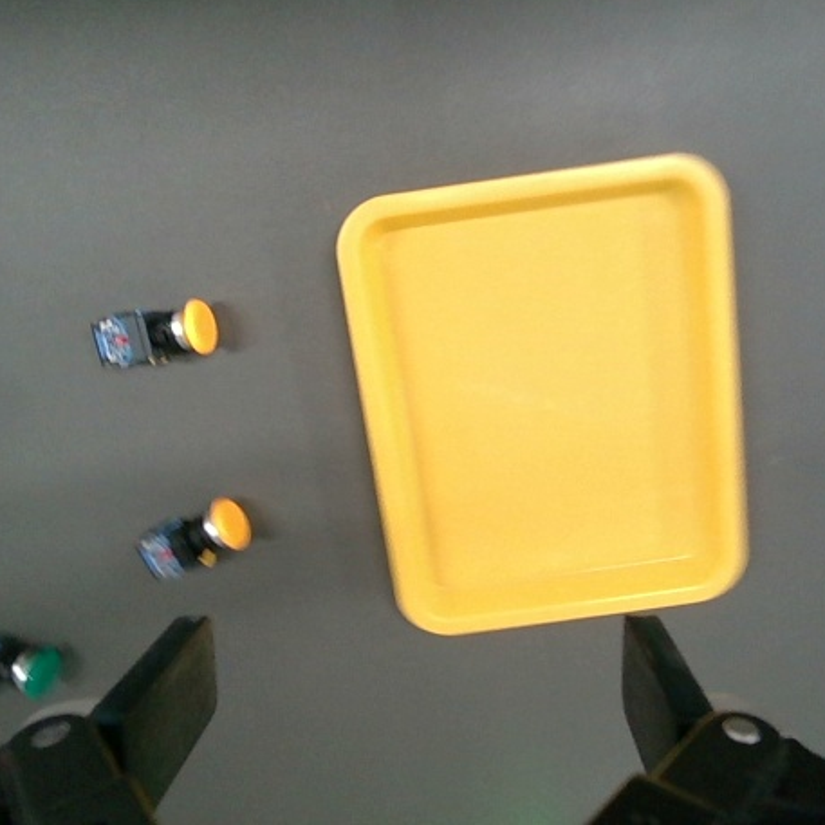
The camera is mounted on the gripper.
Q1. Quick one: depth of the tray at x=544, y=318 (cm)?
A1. Its depth is about 51.4 cm.

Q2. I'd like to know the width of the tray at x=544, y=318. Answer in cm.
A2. The tray at x=544, y=318: about 26.8 cm.

